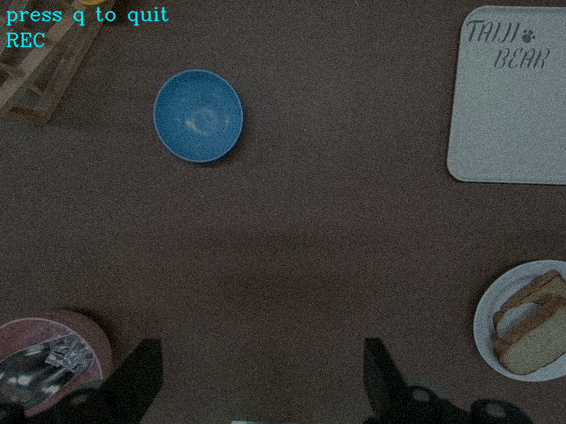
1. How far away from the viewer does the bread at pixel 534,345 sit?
Approx. 557 millimetres.
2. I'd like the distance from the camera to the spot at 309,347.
Approx. 621 millimetres.
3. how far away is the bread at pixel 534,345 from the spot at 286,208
Approx. 467 millimetres.
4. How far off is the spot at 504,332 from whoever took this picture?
Approx. 586 millimetres.
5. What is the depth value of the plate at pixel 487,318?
Approx. 590 millimetres.
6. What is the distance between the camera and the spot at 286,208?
Approx. 580 millimetres.
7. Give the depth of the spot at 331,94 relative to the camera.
Approx. 549 millimetres.
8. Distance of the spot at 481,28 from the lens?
Approx. 528 millimetres.
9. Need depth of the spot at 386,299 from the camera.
Approx. 604 millimetres.
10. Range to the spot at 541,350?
Approx. 561 millimetres.
